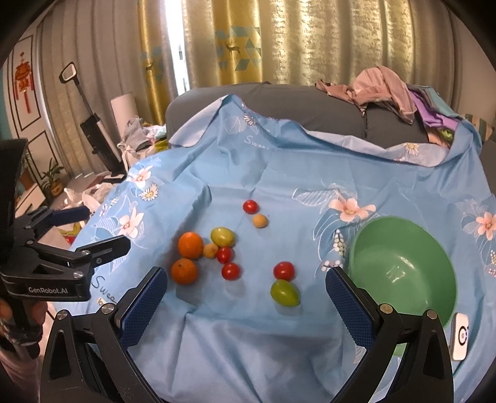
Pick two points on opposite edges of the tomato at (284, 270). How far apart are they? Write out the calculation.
Real span ≈ 3.2 cm
Endpoints: (273, 268), (295, 272)
Span in the image = sqrt((295 - 273)^2 + (272 - 268)^2) = 22 px
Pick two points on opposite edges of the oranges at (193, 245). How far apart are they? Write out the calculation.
Real span ≈ 4.4 cm
Endpoints: (177, 242), (203, 248)
Span in the image = sqrt((203 - 177)^2 + (248 - 242)^2) = 27 px
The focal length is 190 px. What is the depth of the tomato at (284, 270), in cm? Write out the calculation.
Depth = focal length * real span / span in the image = 190 * 3.2 / 22 = 27.6 cm
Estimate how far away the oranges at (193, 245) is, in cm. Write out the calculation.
Depth = focal length * real span / span in the image = 190 * 4.4 / 27 = 31.0 cm
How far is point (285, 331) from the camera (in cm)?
19.2
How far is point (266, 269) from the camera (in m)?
0.29
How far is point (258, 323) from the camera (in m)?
0.22
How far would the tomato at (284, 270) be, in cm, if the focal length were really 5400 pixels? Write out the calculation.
Depth = focal length * real span / span in the image = 5400 * 3.2 / 22 = 785.5 cm
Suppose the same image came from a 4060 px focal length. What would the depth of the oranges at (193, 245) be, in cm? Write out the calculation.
Depth = focal length * real span / span in the image = 4060 * 4.4 / 27 = 661.6 cm
